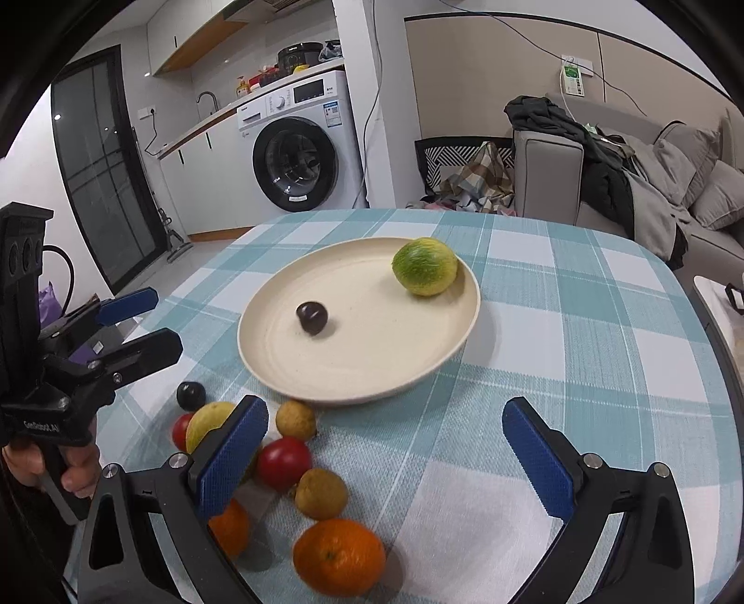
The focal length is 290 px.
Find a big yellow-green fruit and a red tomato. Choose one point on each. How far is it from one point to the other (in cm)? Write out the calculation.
Big yellow-green fruit: at (424, 265), depth ≈ 21.8 cm
Red tomato: at (285, 460), depth ≈ 12.4 cm
Gap in the image plane ≈ 13.9 cm
Depth gap = 21.8 - 12.4 = 9.4 cm
Straight-line distance = √(gap in the image plane² + depth gap²) = √(13.9² + 9.4²) = 16.8 cm
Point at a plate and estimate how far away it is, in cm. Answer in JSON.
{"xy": [383, 338], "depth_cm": 21.4}
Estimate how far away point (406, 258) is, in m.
0.221
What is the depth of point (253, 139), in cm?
99.8
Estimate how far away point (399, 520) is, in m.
0.118
